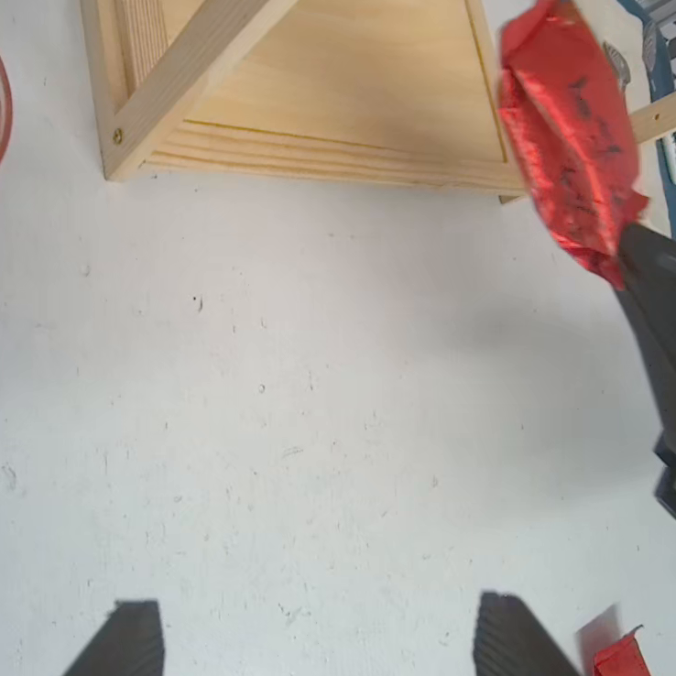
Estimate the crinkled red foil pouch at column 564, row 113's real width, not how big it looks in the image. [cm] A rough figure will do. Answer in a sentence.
The width across the crinkled red foil pouch at column 564, row 113 works out to 4 cm.

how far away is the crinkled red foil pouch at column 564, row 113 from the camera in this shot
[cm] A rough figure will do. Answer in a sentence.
The crinkled red foil pouch at column 564, row 113 sits 20 cm from the camera.

